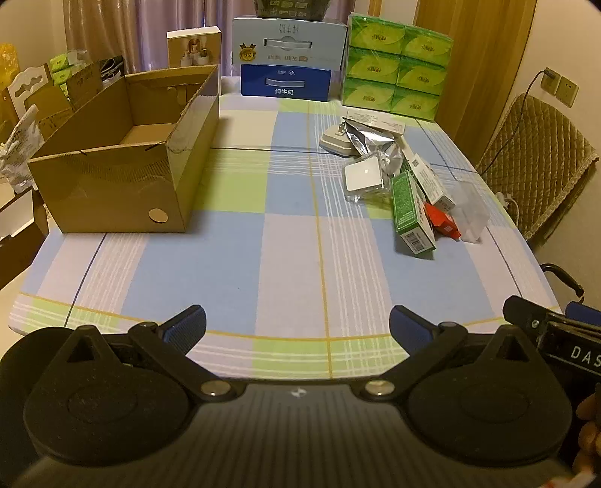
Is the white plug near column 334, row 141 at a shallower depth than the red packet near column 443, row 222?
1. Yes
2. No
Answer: 2.
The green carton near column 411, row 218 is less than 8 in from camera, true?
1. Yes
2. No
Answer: 2.
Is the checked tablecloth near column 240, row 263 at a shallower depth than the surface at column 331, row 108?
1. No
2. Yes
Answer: 2.
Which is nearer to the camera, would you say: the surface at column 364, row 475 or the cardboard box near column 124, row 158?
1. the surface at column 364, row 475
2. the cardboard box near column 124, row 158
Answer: 1.
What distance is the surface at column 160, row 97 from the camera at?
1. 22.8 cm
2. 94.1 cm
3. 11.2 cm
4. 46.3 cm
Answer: 4.
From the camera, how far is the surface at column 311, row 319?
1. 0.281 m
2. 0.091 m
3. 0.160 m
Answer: 1.
